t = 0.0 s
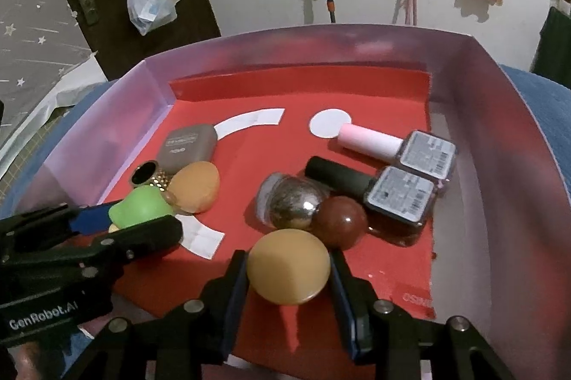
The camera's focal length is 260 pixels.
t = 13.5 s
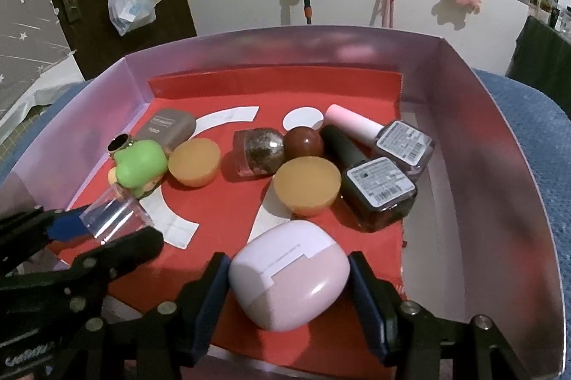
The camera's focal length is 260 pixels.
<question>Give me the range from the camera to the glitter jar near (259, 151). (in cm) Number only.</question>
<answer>16.0</answer>
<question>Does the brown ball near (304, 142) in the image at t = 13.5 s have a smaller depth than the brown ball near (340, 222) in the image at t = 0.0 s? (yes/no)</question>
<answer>no</answer>
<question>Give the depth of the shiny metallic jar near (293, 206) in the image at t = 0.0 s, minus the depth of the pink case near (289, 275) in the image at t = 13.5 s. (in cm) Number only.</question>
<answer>2.8</answer>
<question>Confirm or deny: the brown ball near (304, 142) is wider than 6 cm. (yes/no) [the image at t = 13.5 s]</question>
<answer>no</answer>
